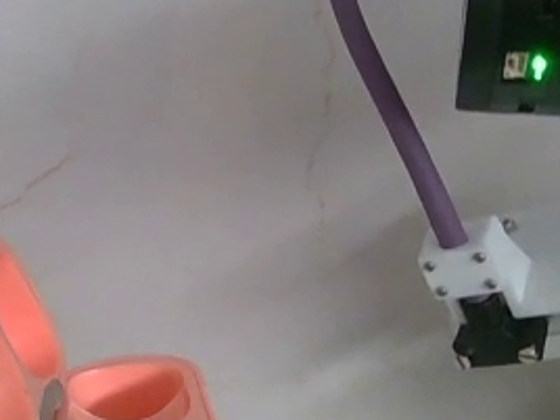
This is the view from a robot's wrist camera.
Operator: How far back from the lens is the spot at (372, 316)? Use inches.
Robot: 12.7 inches
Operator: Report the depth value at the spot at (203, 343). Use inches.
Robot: 11.9 inches
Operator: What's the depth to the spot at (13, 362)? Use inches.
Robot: 3.5 inches
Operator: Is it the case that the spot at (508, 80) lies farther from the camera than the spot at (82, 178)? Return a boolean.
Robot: False
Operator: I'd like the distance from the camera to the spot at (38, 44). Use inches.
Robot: 15.1 inches
